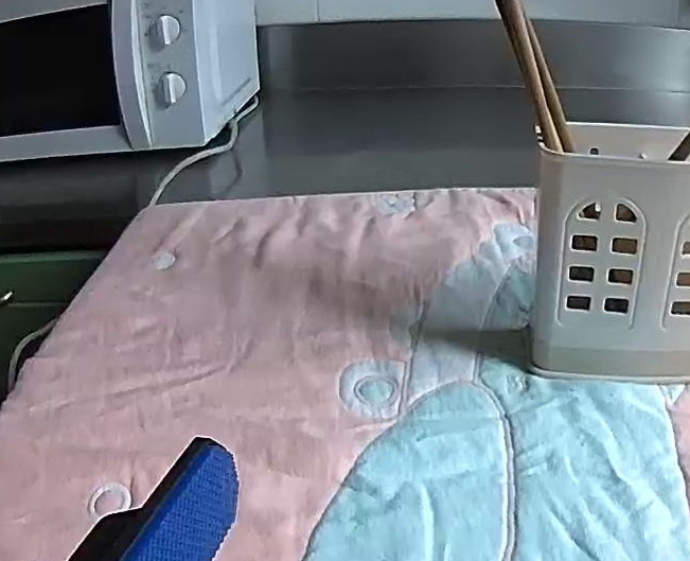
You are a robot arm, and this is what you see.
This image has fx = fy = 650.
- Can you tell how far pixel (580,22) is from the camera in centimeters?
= 102.5
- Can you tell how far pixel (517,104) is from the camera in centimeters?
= 97.4
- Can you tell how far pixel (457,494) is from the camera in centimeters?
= 30.9
